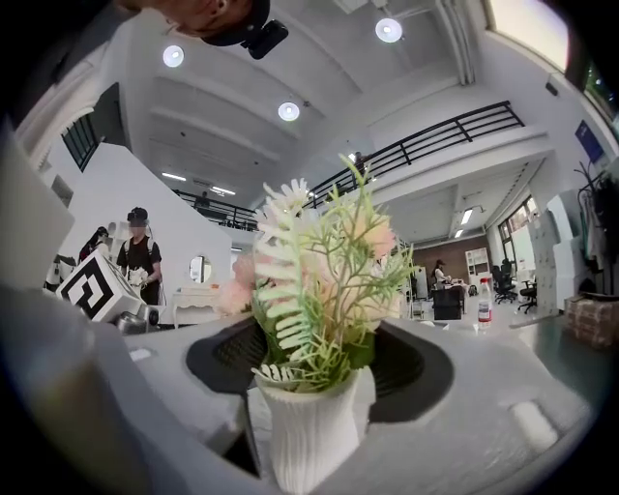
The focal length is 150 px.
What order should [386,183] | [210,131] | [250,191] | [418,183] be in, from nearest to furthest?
[418,183]
[386,183]
[210,131]
[250,191]

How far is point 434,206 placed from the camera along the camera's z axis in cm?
309.8

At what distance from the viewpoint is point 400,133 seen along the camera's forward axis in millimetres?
2669

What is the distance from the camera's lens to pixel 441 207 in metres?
3.091

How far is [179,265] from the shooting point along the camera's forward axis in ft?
7.701

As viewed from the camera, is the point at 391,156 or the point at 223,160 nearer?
the point at 391,156

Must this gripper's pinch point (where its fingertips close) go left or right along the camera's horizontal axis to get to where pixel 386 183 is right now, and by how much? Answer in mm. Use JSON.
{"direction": "right", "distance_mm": 1408}

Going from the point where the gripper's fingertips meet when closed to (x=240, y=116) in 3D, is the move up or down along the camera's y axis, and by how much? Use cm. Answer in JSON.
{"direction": "up", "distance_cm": 464.9}

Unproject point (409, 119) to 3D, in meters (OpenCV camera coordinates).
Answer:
(2.312, -2.960, 2.488)

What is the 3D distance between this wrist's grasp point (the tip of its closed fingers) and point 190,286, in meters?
3.490

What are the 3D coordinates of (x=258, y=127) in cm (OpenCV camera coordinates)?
(-206.1, -441.7, 453.8)

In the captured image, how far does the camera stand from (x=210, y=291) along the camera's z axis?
2640mm

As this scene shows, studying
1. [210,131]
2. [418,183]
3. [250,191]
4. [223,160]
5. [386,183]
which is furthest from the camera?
[250,191]

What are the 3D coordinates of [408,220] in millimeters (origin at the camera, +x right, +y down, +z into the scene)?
(2956, -682, 4035)

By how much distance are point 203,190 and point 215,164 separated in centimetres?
212.7

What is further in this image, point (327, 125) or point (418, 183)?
point (327, 125)

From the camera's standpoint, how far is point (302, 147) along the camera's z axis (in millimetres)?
5146

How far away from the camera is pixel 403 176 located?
227.3 centimetres

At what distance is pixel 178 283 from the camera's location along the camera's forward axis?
2.229 meters

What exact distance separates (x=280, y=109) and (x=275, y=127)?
2.103 meters

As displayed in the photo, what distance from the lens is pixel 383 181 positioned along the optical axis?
2563 millimetres

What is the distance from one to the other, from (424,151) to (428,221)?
2.595 metres

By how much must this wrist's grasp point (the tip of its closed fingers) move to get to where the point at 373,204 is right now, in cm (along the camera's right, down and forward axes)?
(122.4, -82.3, 264.6)

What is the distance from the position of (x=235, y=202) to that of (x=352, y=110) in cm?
806.0

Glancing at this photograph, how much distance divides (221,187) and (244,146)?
316.7 cm

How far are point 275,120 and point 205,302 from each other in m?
6.048

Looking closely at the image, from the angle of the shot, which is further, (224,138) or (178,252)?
(224,138)
